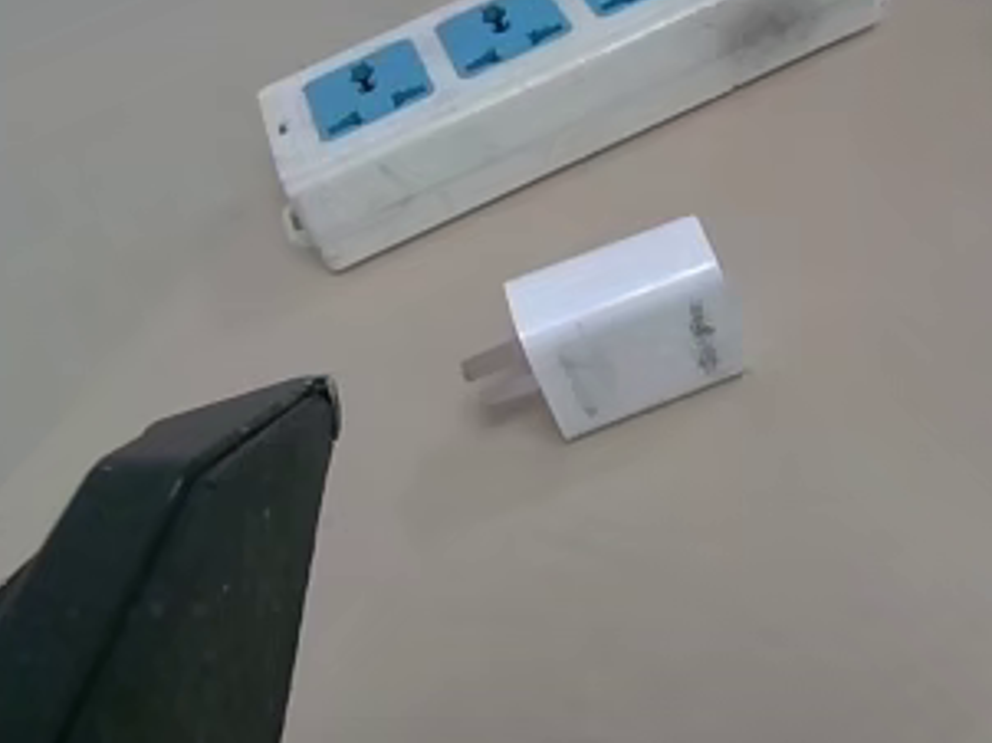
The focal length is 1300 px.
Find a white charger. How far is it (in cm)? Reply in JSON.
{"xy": [625, 330], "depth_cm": 29.2}
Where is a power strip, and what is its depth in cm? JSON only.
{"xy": [451, 110], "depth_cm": 35.4}
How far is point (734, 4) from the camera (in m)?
0.36
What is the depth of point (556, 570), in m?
0.29
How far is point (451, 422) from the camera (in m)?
0.33
